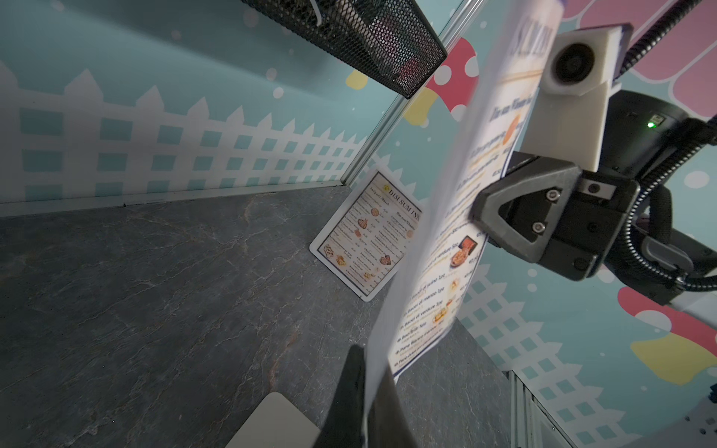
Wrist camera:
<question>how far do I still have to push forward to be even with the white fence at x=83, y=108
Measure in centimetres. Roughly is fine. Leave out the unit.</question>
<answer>24</answer>
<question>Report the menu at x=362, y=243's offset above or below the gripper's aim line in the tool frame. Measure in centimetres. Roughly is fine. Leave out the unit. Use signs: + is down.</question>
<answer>18</answer>
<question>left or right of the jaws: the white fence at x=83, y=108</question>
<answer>left</answer>
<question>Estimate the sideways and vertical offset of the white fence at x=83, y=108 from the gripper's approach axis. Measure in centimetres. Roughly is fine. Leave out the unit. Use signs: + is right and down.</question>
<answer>[-32, -6]</answer>
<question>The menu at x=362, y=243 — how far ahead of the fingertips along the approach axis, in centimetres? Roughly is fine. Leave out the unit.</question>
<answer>36</answer>
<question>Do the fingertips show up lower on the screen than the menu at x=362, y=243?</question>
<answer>yes</answer>
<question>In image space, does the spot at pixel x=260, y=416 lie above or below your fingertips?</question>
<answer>below</answer>
